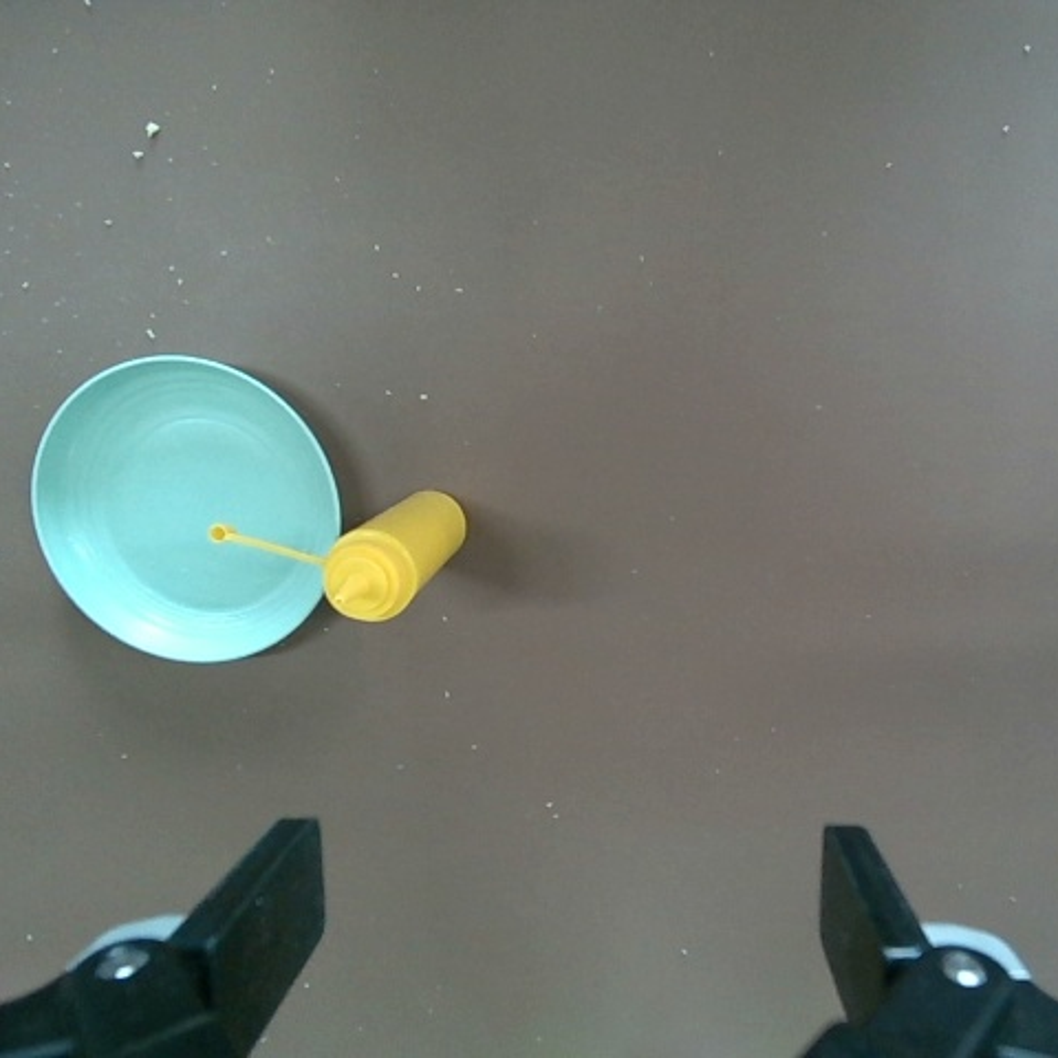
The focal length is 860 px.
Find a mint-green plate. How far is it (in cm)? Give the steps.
Pixel: (168, 446)
Edge pixels: (144, 649), (222, 367)
Size in pixels = √((222 − 144)² + (649 − 367)²) = 293 px
True size ≈ 19.5 cm
Distance from the camera = focal length × true size / size in pixels = 860 × 19.5 / 293 = 57.2 cm
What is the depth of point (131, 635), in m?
0.56
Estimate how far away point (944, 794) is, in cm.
59.6
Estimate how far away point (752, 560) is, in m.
0.56
